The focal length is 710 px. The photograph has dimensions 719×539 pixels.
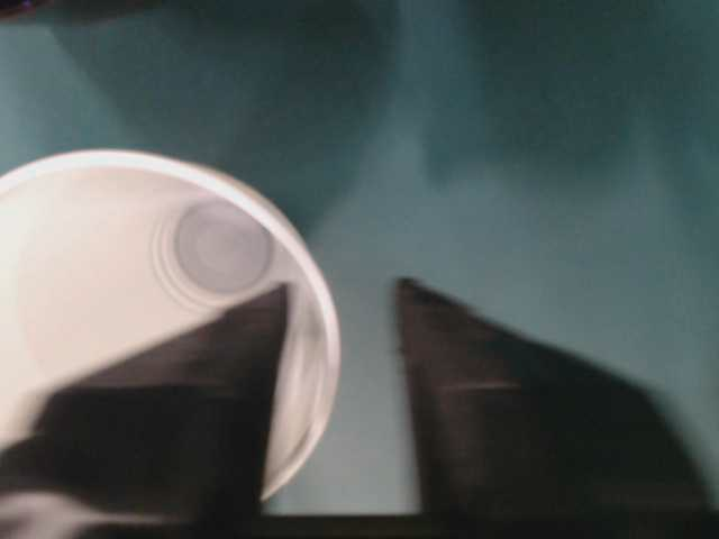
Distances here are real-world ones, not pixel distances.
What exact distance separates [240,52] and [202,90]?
15 mm

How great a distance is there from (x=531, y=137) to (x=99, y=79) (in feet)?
0.388

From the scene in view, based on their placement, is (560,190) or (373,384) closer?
(560,190)

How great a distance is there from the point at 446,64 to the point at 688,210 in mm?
78

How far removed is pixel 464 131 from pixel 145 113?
87 millimetres

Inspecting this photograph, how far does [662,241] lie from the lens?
19.6 cm

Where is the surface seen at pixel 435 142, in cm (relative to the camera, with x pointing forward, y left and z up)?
(19.0, -1.7, 4.3)

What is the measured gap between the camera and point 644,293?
20.1cm

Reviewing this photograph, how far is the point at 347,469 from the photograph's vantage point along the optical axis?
0.226 metres

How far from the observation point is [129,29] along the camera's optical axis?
0.185 metres

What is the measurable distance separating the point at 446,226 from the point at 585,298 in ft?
0.150

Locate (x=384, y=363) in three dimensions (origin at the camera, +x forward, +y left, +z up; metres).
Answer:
(0.213, -0.003, -0.018)

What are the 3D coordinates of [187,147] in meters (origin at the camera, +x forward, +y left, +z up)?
(0.194, 0.052, 0.043)

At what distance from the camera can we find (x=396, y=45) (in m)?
0.182

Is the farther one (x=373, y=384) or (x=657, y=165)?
(x=373, y=384)

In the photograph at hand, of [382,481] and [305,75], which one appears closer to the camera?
[305,75]

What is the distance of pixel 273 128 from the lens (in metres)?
0.192

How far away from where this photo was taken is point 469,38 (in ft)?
0.592

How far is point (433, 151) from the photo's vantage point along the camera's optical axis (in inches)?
7.50

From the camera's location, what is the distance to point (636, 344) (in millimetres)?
206

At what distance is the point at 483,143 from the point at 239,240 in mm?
72
